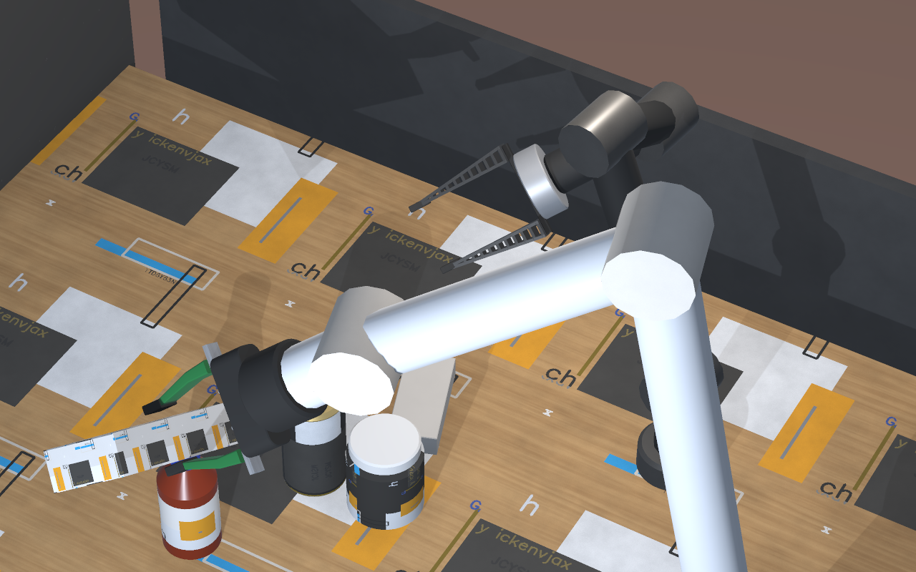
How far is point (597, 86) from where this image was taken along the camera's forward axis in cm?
304.3

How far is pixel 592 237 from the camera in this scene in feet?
7.180

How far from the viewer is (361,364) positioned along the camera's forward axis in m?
2.296

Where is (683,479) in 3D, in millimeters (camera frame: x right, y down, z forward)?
(190, 163, 2302)

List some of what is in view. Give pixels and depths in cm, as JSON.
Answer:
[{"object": "jar", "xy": [385, 472], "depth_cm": 270.8}, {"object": "bottle", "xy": [189, 512], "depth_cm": 269.2}]

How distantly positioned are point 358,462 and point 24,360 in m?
0.440

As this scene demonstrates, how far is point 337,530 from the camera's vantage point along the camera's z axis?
2772mm

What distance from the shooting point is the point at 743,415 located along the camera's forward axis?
289.0cm

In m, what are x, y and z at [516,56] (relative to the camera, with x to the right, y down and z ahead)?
(0.066, -0.258, 3.079)

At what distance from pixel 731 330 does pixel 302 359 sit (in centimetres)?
76.2

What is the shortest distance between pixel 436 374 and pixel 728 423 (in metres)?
0.311

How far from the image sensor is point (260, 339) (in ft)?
9.718

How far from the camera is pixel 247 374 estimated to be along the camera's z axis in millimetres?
2378

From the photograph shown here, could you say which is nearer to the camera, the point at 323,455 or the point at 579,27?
the point at 323,455

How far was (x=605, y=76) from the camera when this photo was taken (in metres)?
3.043

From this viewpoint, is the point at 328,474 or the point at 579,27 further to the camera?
the point at 579,27

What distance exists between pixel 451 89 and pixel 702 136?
32.5 cm
